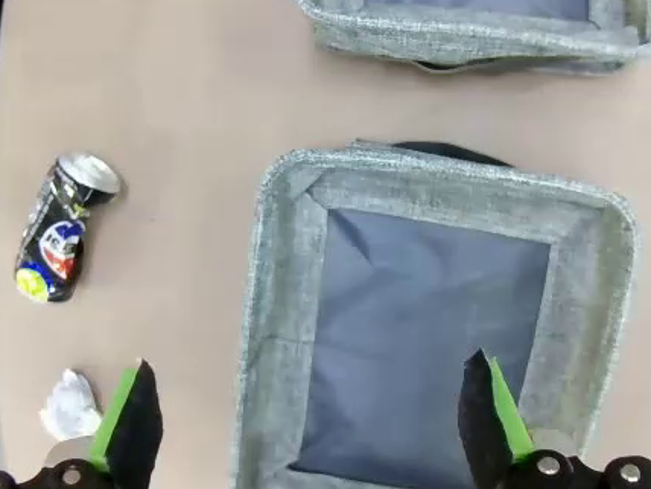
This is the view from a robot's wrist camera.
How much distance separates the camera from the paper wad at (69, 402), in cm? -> That's 41.2 cm.
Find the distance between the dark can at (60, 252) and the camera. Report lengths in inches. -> About 14.8 in.
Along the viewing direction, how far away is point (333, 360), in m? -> It's about 0.393 m away.
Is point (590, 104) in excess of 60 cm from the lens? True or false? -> False.
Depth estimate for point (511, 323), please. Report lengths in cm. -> Approximately 36.7 cm.
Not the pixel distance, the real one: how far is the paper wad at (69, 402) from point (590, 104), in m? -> They're about 0.461 m apart.
